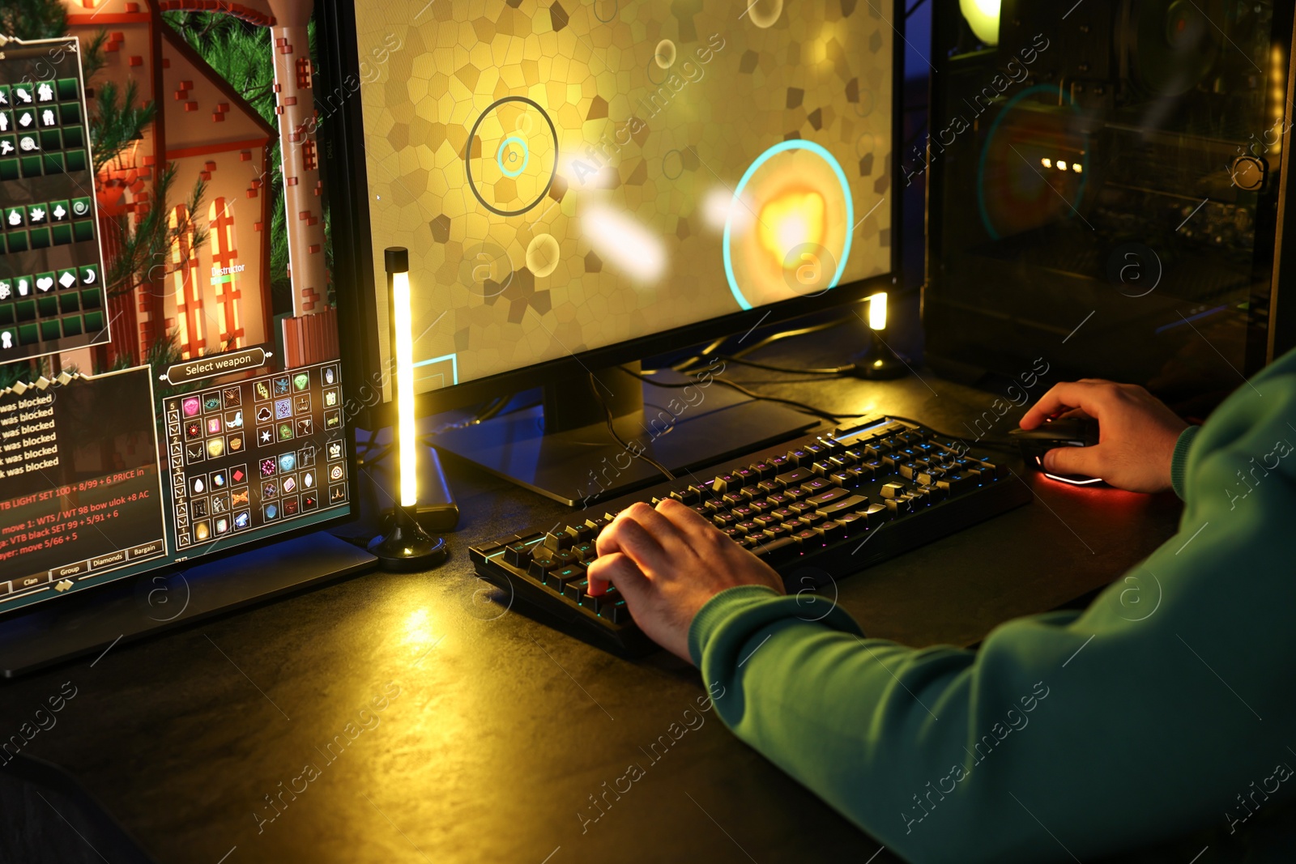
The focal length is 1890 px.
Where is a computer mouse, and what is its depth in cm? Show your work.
Pixel: (1058, 440)
Endpoints: (1008, 433), (1095, 443)
Size in pixels = sqrt((1095 - 1008)**2 + (443 - 433)**2) = 88 px
True size ~ 6.6 cm
Depth = focal length * true size / size in pixels = 1890 * 6.6 / 88 = 141.8 cm
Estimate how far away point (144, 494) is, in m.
1.21
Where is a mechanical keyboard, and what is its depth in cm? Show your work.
Pixel: (773, 518)
Endpoints: (489, 580), (1002, 464)
Size in pixels = sqrt((1002 - 489)**2 + (580 - 464)**2) = 526 px
True size ~ 36.3 cm
Depth = focal length * true size / size in pixels = 1890 * 36.3 / 526 = 130.4 cm
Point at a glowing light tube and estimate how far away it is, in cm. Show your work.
Pixel: (403, 372)
Endpoints: (398, 248), (408, 504)
Size in pixels = sqrt((408 - 398)**2 + (504 - 248)**2) = 256 px
True size ~ 17.4 cm
Depth = focal length * true size / size in pixels = 1890 * 17.4 / 256 = 128.5 cm
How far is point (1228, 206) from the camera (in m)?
1.46
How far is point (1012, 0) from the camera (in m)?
1.55
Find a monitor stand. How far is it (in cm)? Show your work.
Pixel: (641, 421)
Endpoints: (441, 449), (814, 419)
Size in pixels = sqrt((814 - 441)**2 + (449 - 419)**2) = 374 px
True size ~ 29.7 cm
Depth = focal length * true size / size in pixels = 1890 * 29.7 / 374 = 150.1 cm
